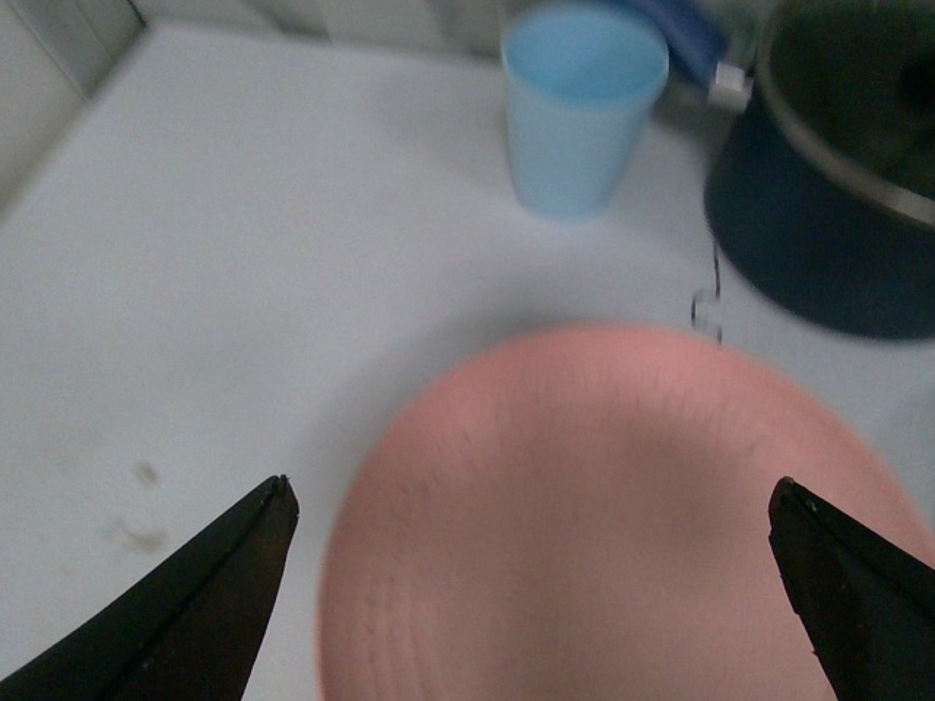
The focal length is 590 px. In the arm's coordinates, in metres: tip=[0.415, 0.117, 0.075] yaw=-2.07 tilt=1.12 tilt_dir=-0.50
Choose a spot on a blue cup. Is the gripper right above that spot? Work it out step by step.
Blue cup: at (586, 66)
Spot straight below the gripper: (486, 628)
Offset right in the picture ≈ 0.051 m
Offset up in the picture ≈ 0.252 m
Picture right, in the arm's axes = (cos(yaw), sin(yaw)) = (cos(-2.07), sin(-2.07)) = (-0.479, -0.878)
Picture up, in the arm's axes = (-sin(yaw), cos(yaw)) = (0.878, -0.479)
Move = offset right × picture right + offset up × picture up = 0.051 × (-0.479, -0.878) + 0.252 × (0.878, -0.479) = (0.197, -0.165) m
Target = tip + move = (0.415, 0.117) + (0.197, -0.165) = (0.612, -0.048) m
Length of the move = √(0.197² + (-0.165)²) = 0.257 m
Lined up (within 0.02 m)? 0.257 ≥ 0.02, so no
